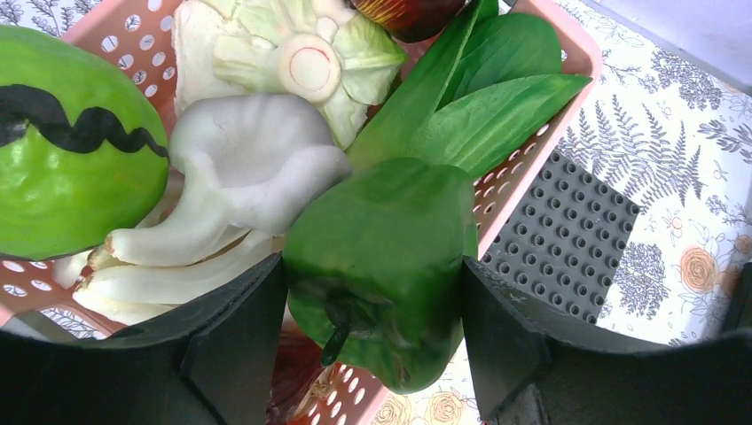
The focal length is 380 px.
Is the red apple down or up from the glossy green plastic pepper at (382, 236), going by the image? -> up
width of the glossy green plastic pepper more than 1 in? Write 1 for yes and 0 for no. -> 1
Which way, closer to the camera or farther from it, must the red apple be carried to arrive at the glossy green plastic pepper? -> closer
